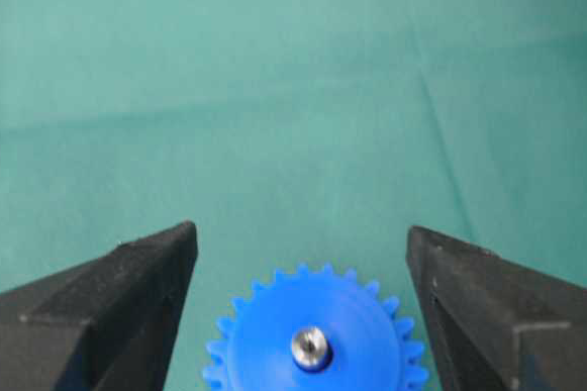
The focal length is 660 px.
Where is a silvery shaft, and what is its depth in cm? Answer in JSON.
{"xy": [310, 347], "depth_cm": 21.7}
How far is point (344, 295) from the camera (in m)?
0.231
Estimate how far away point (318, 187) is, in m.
0.304
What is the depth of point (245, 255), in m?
0.289
